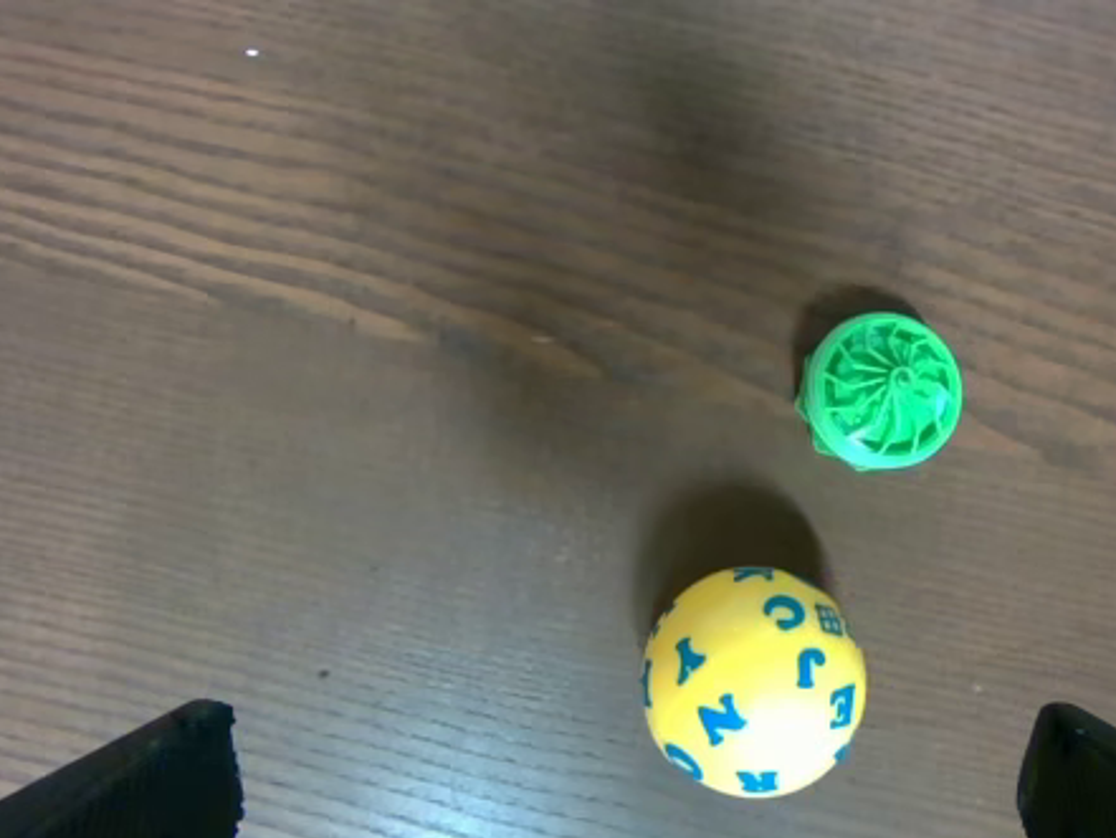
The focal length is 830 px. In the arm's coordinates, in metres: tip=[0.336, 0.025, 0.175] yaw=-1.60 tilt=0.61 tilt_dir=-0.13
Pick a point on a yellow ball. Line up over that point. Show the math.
Yellow ball: pixel (755, 662)
Where the gripper would land: (573, 635)
Offset right in the image ~ 0.047 m
Offset up in the image ~ -0.002 m
Image right, in the arm's axes = (cos(yaw), sin(yaw)) = (cos(-1.60), sin(-1.60)) = (-0.029, -1.000)
Image up, in the arm's axes = (-sin(yaw), cos(yaw)) = (1.000, -0.029)
Move = offset right * image right + offset up * image up = 0.047 * (-0.029, -1.000) + (-0.002) * (1.000, -0.029) = (-0.003, -0.047) m
New position = tip + move = (0.336, 0.025) + (-0.003, -0.047) = (0.333, -0.022) m
Length of the move = sqrt((-0.003)**2 + (-0.047)**2) = 0.047 m
Lined up to begin with (within 0.02 m)? 0.047 >= 0.02, so no
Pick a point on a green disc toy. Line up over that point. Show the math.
Green disc toy: pixel (879, 396)
Where the gripper would land: (573, 635)
Offset right in the image ~ 0.096 m
Offset up in the image ~ 0.079 m
Image right, in the arm's axes = (cos(yaw), sin(yaw)) = (cos(-1.60), sin(-1.60)) = (-0.029, -1.000)
Image up, in the arm's axes = (-sin(yaw), cos(yaw)) = (1.000, -0.029)
Move = offset right * image right + offset up * image up = 0.096 * (-0.029, -1.000) + 0.079 * (1.000, -0.029) = (0.076, -0.098) m
New position = tip + move = (0.336, 0.025) + (0.076, -0.098) = (0.412, -0.073) m
Length of the move = sqrt(0.076**2 + (-0.098)**2) = 0.124 m
Lined up to begin with (within 0.02 m)? 0.124 >= 0.02, so no
